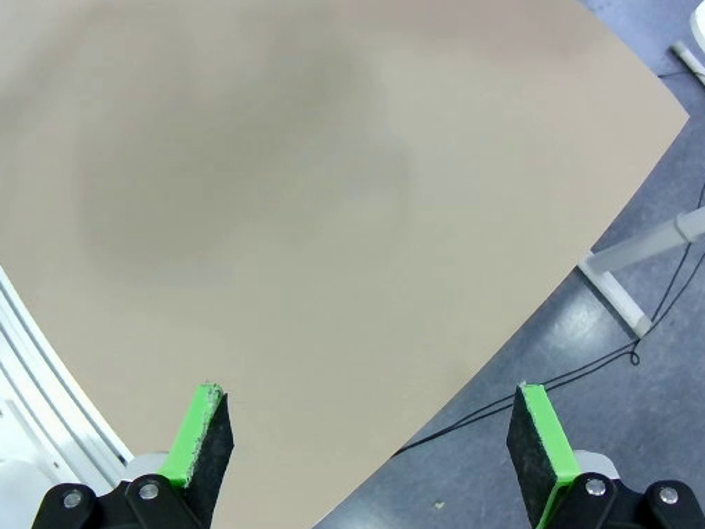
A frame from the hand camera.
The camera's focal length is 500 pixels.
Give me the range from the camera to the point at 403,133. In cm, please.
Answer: 40.9 centimeters
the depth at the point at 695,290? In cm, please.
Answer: 130.9 centimeters
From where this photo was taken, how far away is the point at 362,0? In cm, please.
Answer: 43.6 centimeters
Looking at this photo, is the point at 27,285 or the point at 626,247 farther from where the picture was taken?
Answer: The point at 626,247
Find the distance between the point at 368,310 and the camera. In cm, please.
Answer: 37.9 centimeters
